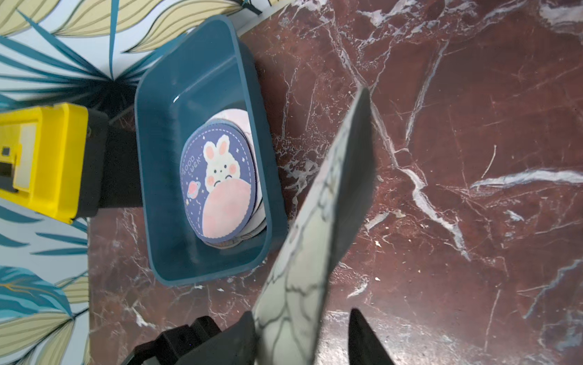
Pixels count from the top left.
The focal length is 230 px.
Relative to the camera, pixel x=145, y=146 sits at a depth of 0.434 m.
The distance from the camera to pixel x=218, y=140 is 0.382 m.
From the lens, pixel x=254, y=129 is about 0.303 m away.
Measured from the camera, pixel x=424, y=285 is 0.260 m away.
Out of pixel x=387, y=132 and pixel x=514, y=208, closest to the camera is pixel x=514, y=208.
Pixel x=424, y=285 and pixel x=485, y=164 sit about 0.139 m from each other.
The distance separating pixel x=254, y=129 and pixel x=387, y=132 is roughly 0.169 m.
